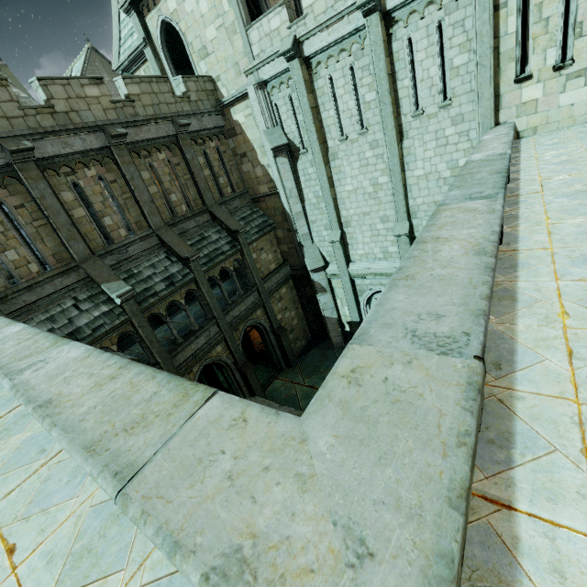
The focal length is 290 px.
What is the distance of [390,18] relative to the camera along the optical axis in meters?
10.3

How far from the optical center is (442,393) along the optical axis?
1561mm

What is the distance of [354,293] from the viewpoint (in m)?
16.7

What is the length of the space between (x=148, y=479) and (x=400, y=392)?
4.92 feet

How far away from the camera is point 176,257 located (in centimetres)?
1305

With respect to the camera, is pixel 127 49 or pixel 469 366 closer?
pixel 469 366

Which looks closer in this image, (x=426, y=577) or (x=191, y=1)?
(x=426, y=577)

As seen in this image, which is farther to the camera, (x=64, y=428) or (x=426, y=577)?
(x=64, y=428)

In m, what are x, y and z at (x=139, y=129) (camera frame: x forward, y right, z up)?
(12.18, -6.38, 6.79)

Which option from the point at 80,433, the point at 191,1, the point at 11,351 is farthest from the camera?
the point at 191,1

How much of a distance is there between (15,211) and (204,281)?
6580mm

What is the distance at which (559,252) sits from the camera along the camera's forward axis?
3422 millimetres

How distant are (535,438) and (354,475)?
4.13 feet

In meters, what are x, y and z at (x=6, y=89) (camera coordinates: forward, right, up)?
(9.02, -8.80, 6.27)

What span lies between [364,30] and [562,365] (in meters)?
13.5

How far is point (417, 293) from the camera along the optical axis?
2.47 metres

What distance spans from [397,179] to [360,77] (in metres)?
4.22

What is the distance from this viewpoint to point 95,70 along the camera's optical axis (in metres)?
39.9

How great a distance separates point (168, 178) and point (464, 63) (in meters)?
12.3

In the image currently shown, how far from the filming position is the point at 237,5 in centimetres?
1253

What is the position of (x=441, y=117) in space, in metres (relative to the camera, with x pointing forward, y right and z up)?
(11.01, 5.56, 6.59)

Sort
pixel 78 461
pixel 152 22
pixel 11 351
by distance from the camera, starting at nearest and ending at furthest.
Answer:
pixel 78 461, pixel 11 351, pixel 152 22

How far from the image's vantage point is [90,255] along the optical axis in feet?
35.6
